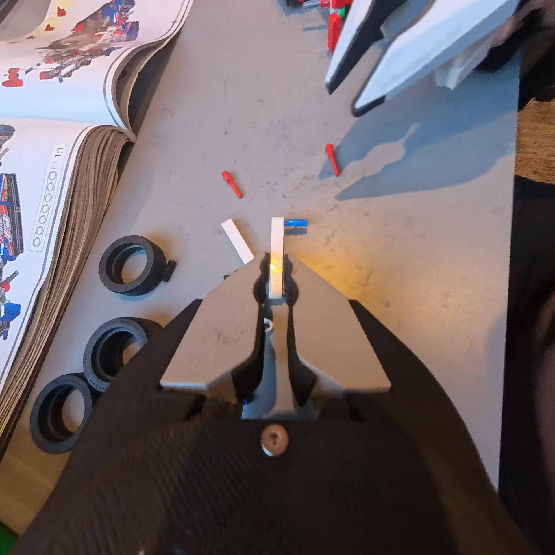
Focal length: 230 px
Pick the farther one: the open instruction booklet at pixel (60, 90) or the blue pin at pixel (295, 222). The open instruction booklet sits farther back.
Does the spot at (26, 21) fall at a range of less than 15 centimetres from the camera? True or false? False
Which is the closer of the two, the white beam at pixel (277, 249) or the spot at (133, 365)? Closer: the spot at (133, 365)
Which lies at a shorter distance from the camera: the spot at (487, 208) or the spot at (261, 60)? The nearer one is the spot at (487, 208).
